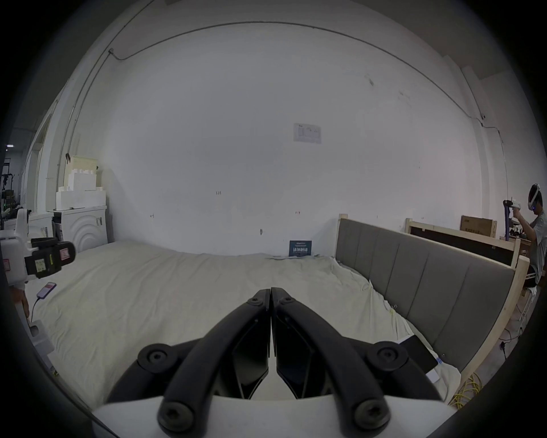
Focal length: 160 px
What depth does the camera see the spot at (x=178, y=342) at?
Options: 2.11 metres | 0.33 metres | 1.14 metres | 0.62 metres
0.33 metres
In this picture, how far from the camera is the spot at (x=302, y=255)?
Options: 2.45 metres | 0.65 metres | 1.27 metres
1.27 metres
depth from camera for the spot at (x=185, y=167)
Options: 0.52 metres | 0.24 metres | 0.11 metres | 1.14 metres
1.14 metres
What distance separates the spot at (x=296, y=239) from the camera?
Options: 1.25 metres | 0.66 metres | 0.34 metres
1.25 metres
Compute the depth of the spot at (x=310, y=296) in camera coordinates.
Options: 0.63 metres | 1.01 metres | 0.25 metres | 0.40 metres
0.63 metres
how far away is the spot at (x=321, y=227) from the camera in this shot
Options: 2.30 metres | 0.37 metres | 0.68 metres | 1.25 metres
1.25 metres
